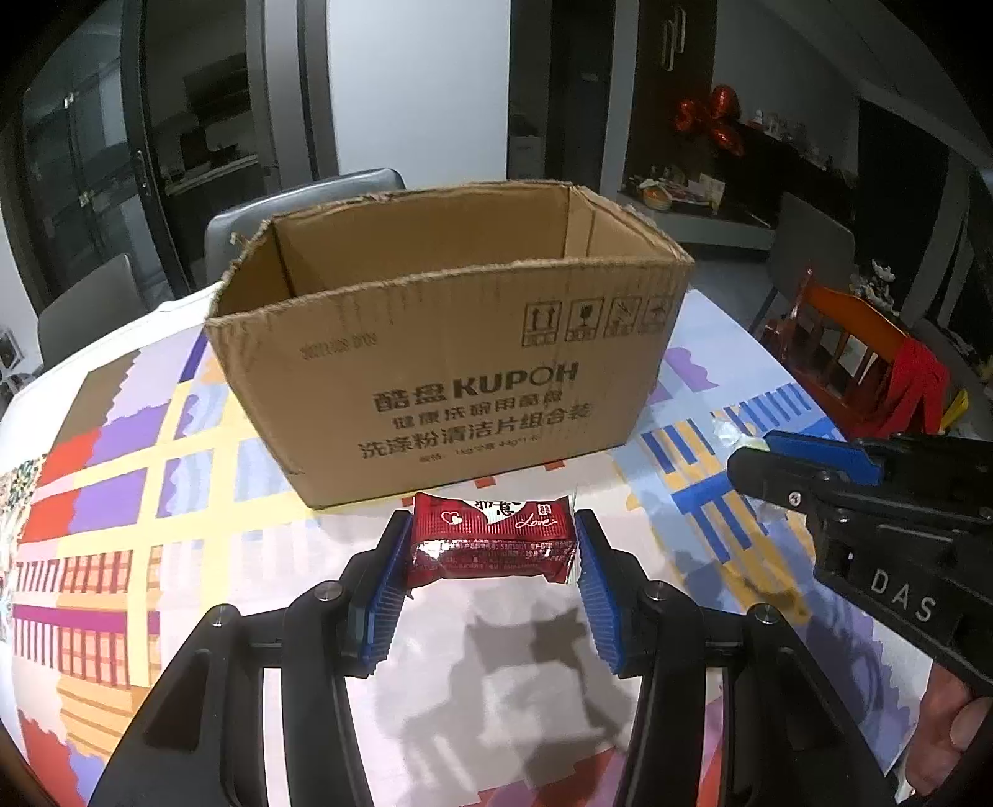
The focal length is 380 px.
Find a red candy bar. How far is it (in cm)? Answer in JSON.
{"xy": [457, 539], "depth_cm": 10.4}
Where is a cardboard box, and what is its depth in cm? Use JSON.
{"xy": [408, 340], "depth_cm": 15.4}
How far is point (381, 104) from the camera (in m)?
0.87
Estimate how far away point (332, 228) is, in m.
0.23
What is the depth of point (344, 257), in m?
0.25
